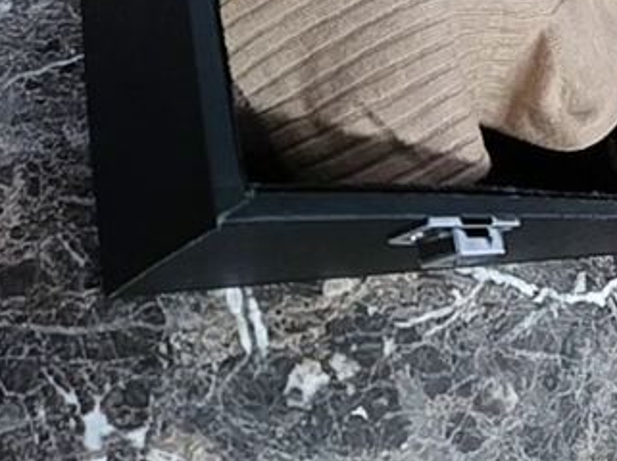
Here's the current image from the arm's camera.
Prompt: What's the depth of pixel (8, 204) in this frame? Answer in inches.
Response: 6.4 in.

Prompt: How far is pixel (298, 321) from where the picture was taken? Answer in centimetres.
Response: 20.2 cm.

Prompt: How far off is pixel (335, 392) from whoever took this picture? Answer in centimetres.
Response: 20.2 cm.

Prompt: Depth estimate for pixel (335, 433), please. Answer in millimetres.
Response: 198 mm.

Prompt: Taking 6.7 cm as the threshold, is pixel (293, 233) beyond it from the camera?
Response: Yes.

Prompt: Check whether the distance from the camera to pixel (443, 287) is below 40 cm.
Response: Yes.

